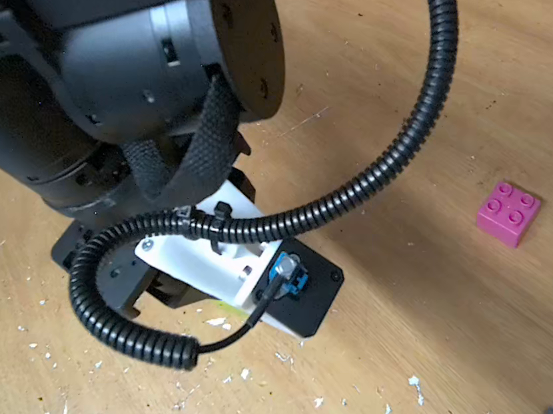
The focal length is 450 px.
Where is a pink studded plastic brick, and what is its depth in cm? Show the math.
Position in the image: (510, 209)
Edges: (493, 236), (520, 190)
Size in pixels = √((520 - 493)² + (236 - 190)²) = 53 px
Actual size ≈ 3.6 cm
Distance from the camera = focal length · actual size / size in pixels = 450 · 3.6 / 53 = 30.6 cm
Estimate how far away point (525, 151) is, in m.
0.36
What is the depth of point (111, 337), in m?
0.14
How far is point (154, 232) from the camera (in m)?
0.18
